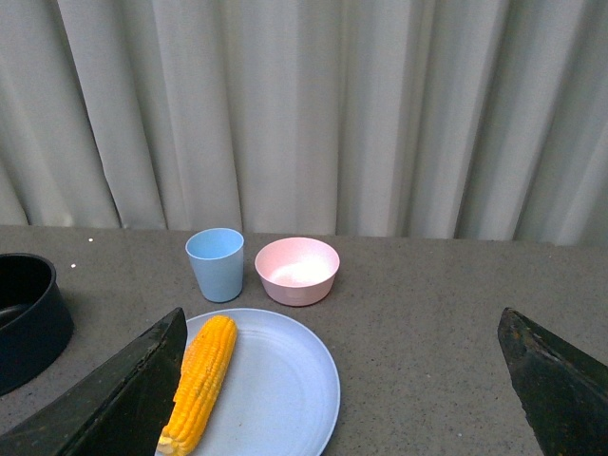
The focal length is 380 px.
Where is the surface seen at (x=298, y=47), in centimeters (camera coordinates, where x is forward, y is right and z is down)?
(52.5, -0.8, -25.9)

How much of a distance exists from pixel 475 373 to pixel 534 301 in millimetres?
180

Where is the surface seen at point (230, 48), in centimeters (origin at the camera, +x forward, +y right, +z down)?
(55.1, -10.8, -26.9)

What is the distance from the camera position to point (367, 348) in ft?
1.50

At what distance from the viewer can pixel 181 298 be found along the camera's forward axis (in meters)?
0.54

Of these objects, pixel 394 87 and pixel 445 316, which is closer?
pixel 445 316

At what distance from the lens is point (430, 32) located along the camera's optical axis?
544 millimetres

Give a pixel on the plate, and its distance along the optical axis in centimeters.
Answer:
(285,389), 40.0 centimeters

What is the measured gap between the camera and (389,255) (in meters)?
0.63

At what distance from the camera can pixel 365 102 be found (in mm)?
583

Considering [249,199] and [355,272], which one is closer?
[355,272]

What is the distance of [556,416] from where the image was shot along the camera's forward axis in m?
0.08

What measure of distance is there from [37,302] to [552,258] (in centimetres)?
73.4

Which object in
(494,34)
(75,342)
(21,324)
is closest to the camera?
(21,324)

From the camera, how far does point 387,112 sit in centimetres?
57.8

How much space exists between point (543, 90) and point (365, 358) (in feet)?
1.51

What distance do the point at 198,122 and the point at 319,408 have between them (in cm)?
44.3

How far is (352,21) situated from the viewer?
1.755 ft
